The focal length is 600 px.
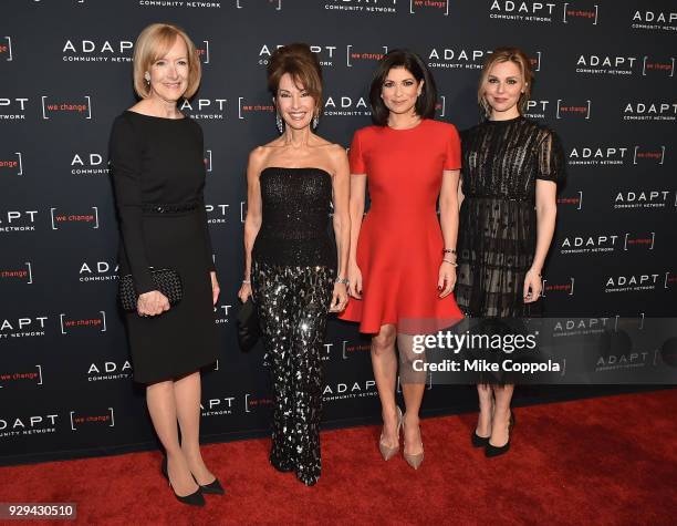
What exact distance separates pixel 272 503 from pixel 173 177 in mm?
1551

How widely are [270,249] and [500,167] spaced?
116 centimetres

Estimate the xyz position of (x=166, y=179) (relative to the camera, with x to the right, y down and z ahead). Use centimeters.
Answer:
(-70, -34, 244)

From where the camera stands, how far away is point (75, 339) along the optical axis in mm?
3088

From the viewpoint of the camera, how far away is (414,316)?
116 inches

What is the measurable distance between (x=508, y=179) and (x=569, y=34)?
1.18 meters

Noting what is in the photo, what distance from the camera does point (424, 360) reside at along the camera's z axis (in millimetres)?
3104

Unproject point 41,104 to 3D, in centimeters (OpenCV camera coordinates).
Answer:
(-139, -74, 279)

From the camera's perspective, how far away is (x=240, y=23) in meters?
2.94

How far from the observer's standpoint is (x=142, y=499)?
9.25 ft

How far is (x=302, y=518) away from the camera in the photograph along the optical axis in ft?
8.79

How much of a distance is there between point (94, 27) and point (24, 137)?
0.61m

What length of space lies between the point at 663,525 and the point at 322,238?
1.97 m

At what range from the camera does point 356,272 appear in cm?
294

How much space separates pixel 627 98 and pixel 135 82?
2.83m

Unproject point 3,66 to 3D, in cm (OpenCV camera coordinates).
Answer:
(-152, -89, 272)

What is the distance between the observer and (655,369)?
13.3 feet

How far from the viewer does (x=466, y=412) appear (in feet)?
12.2

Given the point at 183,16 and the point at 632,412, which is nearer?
the point at 183,16

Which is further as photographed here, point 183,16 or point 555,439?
point 555,439
